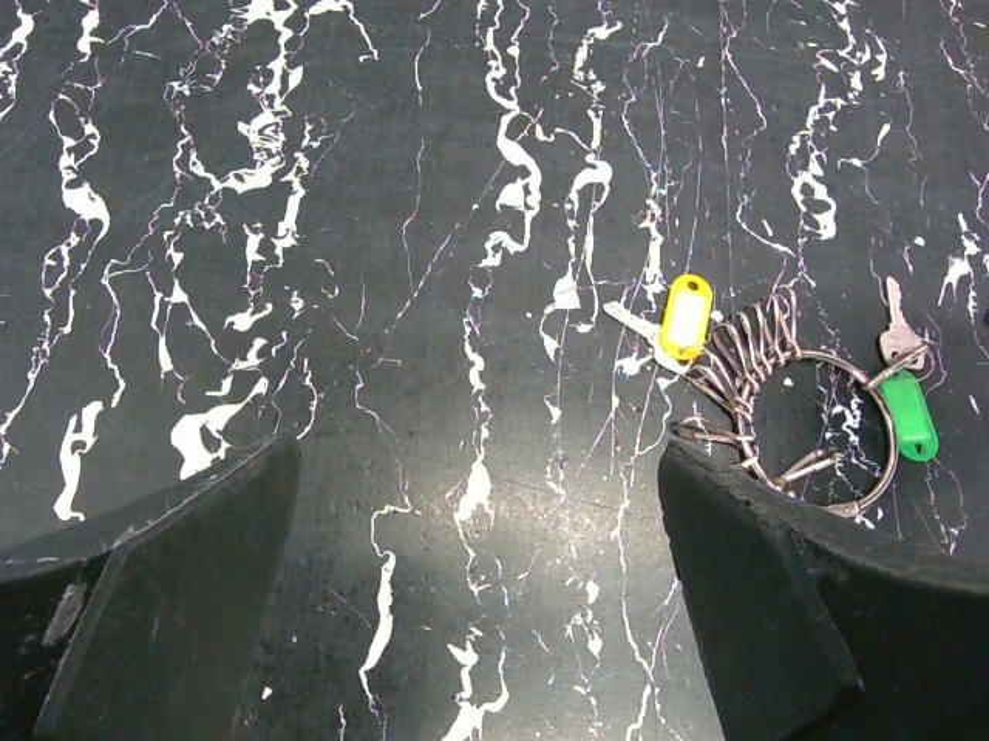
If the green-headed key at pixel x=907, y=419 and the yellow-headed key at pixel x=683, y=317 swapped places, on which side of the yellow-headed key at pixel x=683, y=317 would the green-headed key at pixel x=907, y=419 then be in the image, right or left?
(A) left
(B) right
(A)
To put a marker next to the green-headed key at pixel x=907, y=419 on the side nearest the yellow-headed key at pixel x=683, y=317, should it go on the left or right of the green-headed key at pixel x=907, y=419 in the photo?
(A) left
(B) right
(A)
